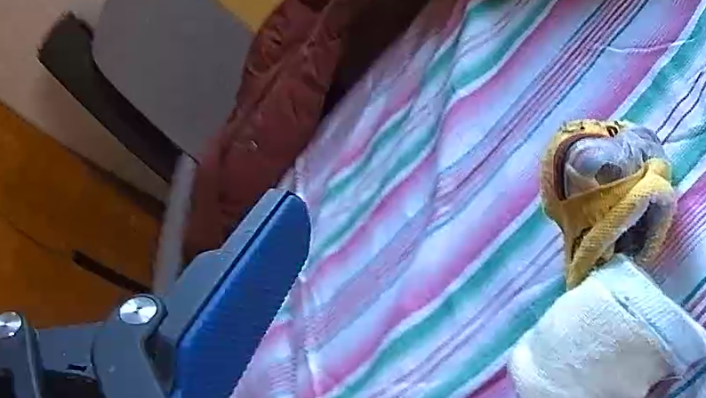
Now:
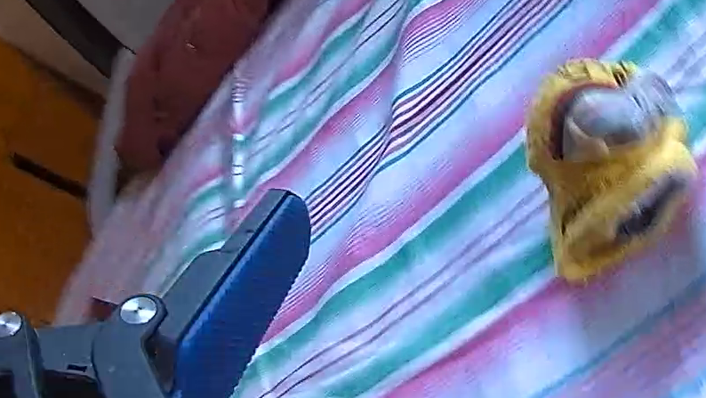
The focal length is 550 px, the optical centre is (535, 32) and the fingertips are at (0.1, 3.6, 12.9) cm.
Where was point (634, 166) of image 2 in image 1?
[621, 196]
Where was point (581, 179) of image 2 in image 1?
[580, 212]
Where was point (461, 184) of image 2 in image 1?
[495, 240]
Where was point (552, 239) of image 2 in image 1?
[566, 270]
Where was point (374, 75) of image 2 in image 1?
[420, 159]
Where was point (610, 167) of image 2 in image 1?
[601, 199]
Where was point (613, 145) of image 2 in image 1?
[602, 180]
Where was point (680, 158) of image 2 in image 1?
[660, 188]
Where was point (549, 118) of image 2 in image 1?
[552, 166]
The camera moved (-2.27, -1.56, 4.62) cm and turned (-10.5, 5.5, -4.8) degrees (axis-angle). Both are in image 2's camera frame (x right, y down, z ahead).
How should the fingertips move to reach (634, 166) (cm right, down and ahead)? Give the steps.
Match in image 1: (621, 196)
Lens distortion: small
With the camera's turn undone = (621, 196) rotated by (10.5, -5.5, 4.8) degrees = (556, 94)
Shift in x = 556 - 634 = -78 px
Pixels from centre = 556 - 535 = 21 px
Depth = (focal length · move right - pixels from centre · move ahead) / shift = (550 · (-2.27) - 21 · 4.62) / (-78) = (-1248.5 - 97.02) / (-78) = -1345.52 / (-78) = 17.3 cm
Right of the camera ≈ 3.2 cm
Down from the camera ≈ 4.4 cm
Offset = (right, down, depth) - fingertips = (3.2, 4.4, 17.3) - (0.1, 3.6, 12.9) = (3.1, 0.8, 4.4) cm
Between the fingers? no
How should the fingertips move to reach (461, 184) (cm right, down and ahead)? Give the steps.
Match in image 1: (495, 240)
Lens distortion: too large to triangulate
Depth by eye ≈ 25.5 cm
Right of the camera ≈ -3.5 cm
Down from the camera ≈ 7.3 cm
Offset = (right, down, depth) - fingertips = (-3.5, 7.3, 25.5) - (0.1, 3.6, 12.9) = (-3.6, 3.7, 12.6) cm
Between the fingers? no
